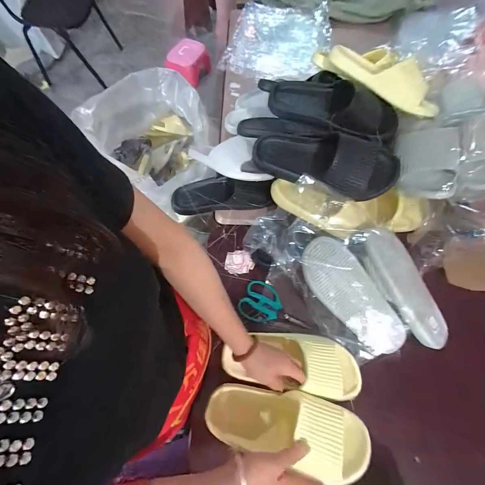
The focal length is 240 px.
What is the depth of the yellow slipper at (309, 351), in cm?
44.7
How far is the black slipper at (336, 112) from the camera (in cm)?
51.8
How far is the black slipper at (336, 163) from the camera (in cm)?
48.4
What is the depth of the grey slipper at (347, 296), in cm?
48.4
